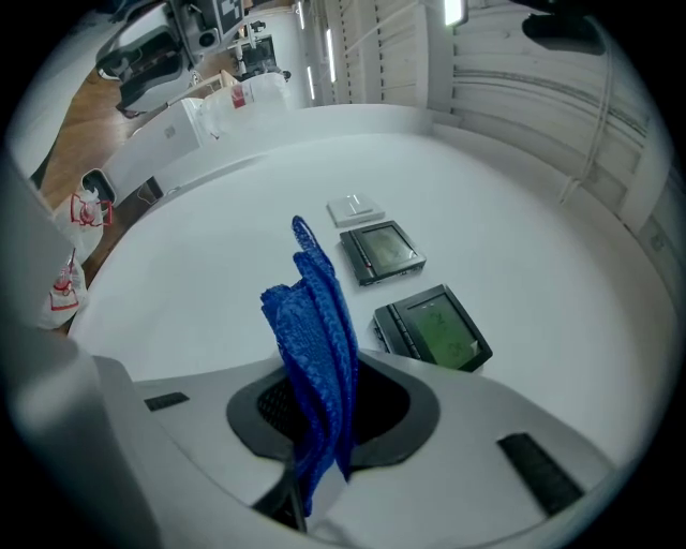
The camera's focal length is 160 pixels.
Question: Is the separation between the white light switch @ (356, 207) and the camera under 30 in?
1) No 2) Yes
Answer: 2

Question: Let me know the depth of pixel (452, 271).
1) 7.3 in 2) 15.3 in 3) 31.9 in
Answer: 1

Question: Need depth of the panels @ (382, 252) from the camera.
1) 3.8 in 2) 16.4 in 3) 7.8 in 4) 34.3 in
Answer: 3

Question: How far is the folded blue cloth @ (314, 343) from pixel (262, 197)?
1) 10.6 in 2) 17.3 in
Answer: 2

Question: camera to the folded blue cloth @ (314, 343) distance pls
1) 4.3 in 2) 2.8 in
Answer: 2

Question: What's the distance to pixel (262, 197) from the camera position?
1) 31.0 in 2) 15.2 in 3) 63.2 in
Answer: 2

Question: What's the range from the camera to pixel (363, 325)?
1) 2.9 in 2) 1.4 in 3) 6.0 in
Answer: 3

